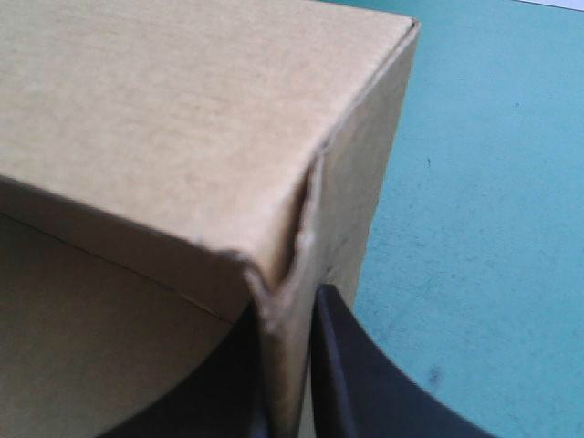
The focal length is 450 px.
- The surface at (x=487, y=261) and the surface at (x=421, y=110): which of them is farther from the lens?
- the surface at (x=421, y=110)
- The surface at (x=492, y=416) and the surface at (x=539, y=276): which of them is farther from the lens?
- the surface at (x=539, y=276)
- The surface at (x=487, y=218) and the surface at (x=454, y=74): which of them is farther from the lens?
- the surface at (x=454, y=74)
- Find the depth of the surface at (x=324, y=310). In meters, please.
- 0.101 m
